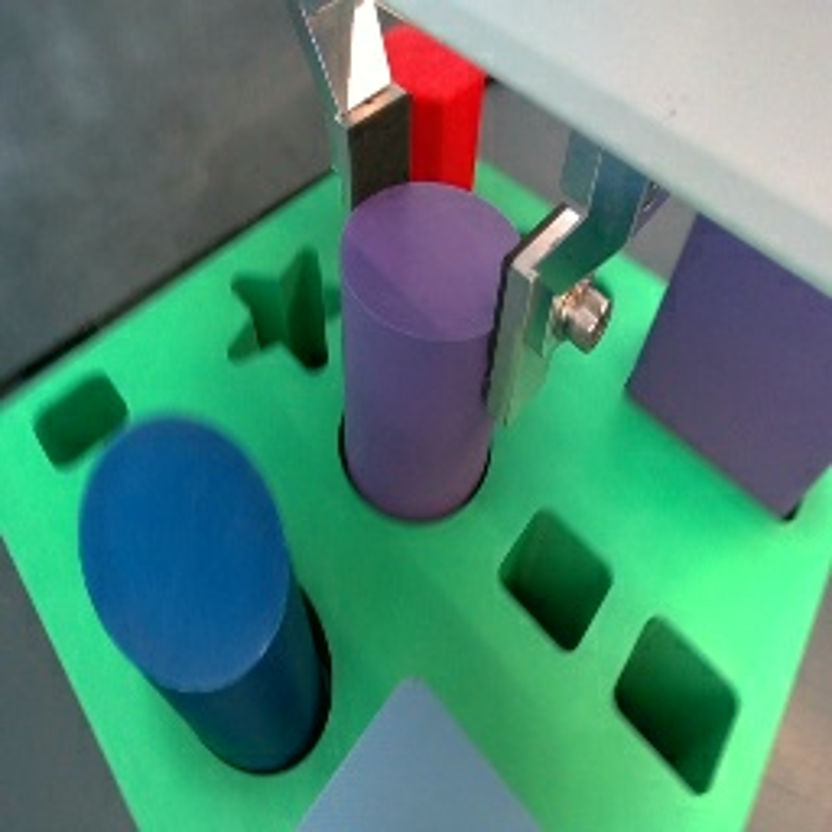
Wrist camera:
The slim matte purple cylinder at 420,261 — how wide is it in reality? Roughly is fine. about 4 cm
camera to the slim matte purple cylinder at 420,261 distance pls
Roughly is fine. about 14 cm
